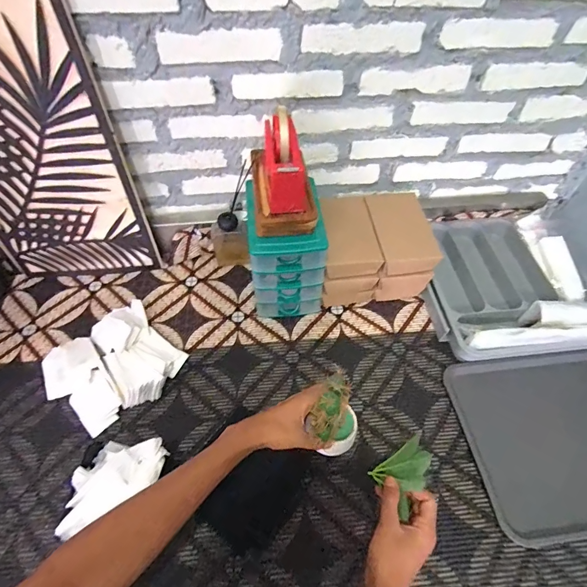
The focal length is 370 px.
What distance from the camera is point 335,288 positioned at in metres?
0.723

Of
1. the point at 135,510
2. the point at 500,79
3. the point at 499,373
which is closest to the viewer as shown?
the point at 135,510

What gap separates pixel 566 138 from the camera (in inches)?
30.41

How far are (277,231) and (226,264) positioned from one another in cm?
29.7

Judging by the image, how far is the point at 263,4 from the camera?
1.763 feet

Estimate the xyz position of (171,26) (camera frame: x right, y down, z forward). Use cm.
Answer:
(-18.2, -39.6, 54.3)

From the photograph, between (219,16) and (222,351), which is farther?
(222,351)

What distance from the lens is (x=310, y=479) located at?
58.9 cm

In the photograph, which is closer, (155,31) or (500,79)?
(155,31)

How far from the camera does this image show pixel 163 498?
0.410 metres

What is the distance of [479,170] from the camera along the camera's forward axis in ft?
2.694

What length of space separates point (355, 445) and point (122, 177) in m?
0.640

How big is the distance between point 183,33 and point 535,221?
0.813m

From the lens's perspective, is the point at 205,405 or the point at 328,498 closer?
the point at 328,498

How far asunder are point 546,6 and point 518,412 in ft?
2.313

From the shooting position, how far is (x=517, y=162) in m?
0.816

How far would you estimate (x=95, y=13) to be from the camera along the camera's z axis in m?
0.528

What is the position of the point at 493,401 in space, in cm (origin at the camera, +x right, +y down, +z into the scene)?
(41.3, 22.3, 75.8)

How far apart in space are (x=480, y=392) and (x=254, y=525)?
52.7 centimetres

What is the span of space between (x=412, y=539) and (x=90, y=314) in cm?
72.2

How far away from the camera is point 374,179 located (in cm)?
81.9

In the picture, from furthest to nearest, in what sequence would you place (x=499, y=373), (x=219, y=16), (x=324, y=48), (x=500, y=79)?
1. (x=499, y=373)
2. (x=500, y=79)
3. (x=324, y=48)
4. (x=219, y=16)

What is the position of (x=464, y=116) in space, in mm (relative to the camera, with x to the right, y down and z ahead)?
(332, -343, 711)
